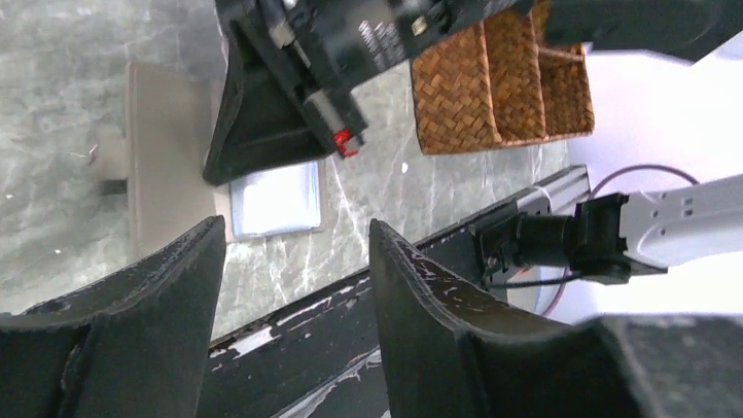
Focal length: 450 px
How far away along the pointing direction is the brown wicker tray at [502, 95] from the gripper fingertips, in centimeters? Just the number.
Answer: 29.1
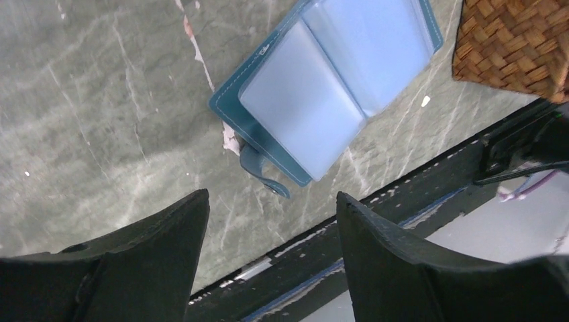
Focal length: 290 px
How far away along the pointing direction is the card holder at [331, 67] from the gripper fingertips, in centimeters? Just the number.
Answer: 8.5
